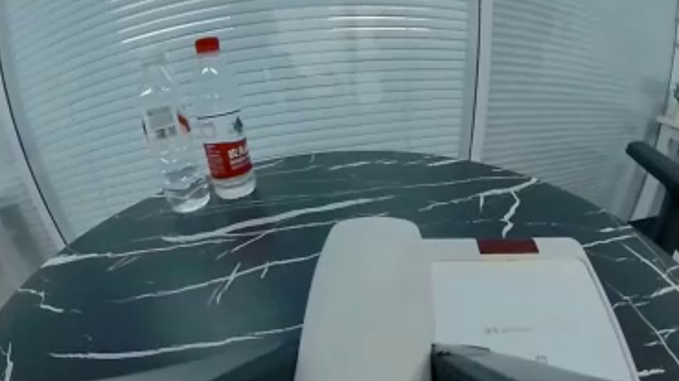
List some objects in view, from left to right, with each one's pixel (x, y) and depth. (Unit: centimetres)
1. clear plastic bottle: [166, 124]; 30.2 cm
2. clear plastic bottle: [221, 131]; 34.1 cm

